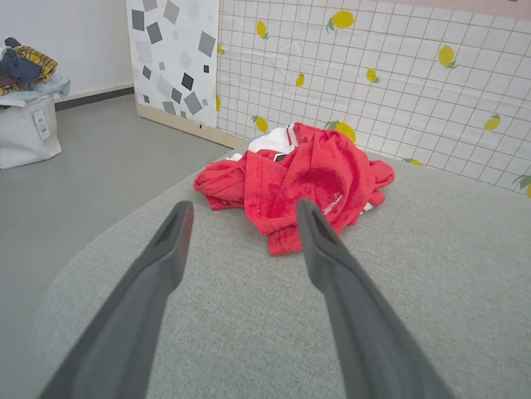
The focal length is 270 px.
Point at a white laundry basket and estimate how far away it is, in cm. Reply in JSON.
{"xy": [5, 133], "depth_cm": 103.8}
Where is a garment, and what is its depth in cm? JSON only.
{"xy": [308, 177], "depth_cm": 28.5}
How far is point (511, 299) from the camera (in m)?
0.23
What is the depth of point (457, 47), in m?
0.72
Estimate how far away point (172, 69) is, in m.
1.30
